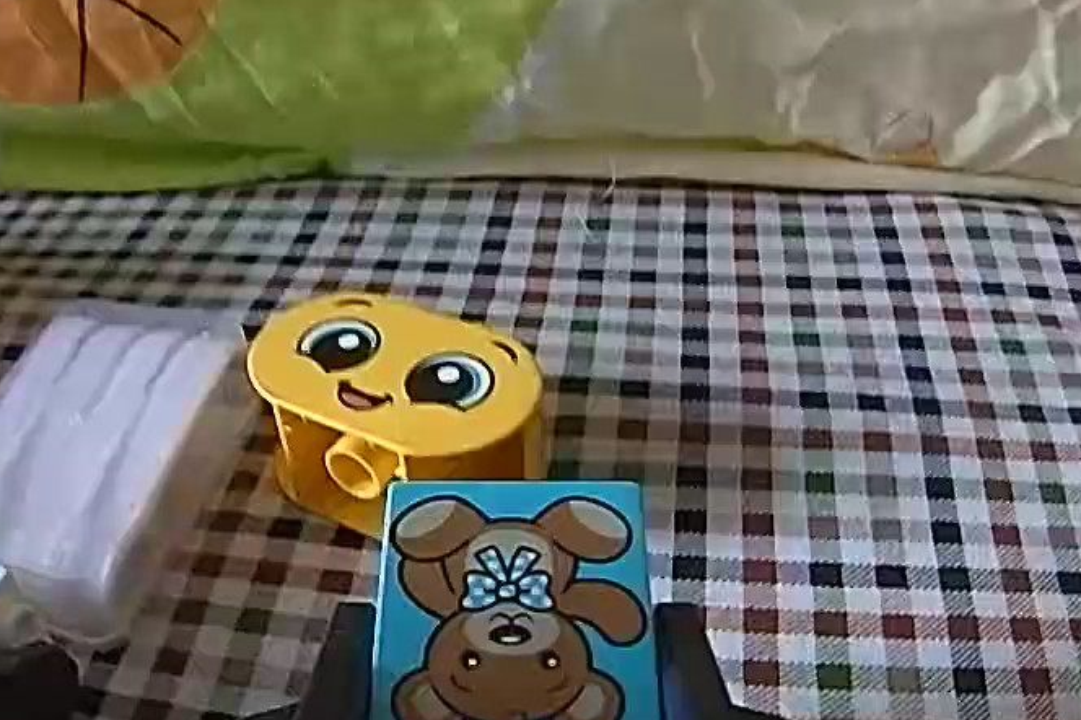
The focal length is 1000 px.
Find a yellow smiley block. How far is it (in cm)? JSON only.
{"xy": [381, 388], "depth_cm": 19.0}
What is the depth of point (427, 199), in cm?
29.7
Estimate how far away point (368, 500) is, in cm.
19.7
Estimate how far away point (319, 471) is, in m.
0.199
